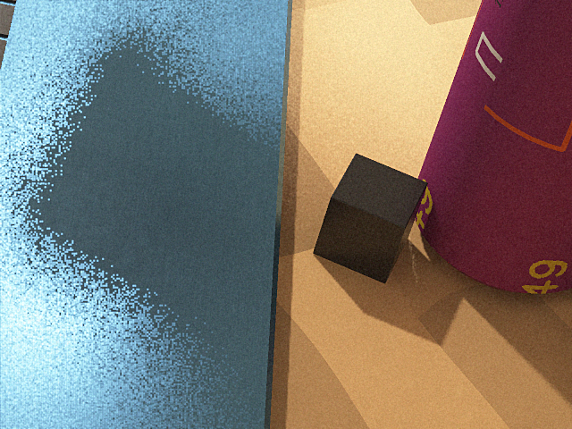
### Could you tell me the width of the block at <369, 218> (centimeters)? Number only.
2.6

